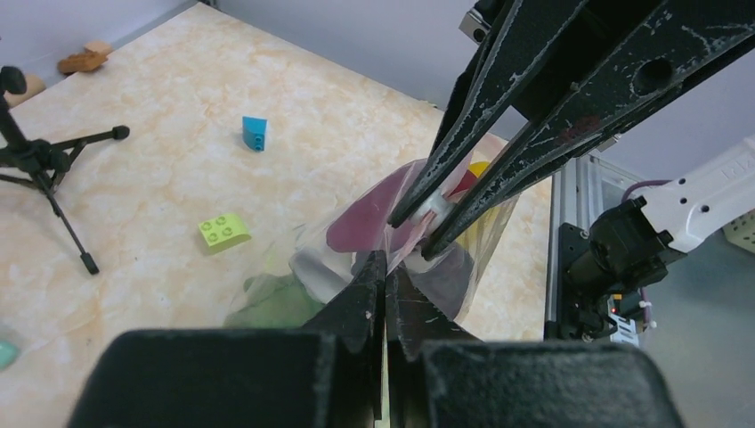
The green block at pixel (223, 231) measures 4.4 cm across.
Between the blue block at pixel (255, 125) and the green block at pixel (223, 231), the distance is 16.4 cm.
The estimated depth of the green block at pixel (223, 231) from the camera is 41.7 cm.
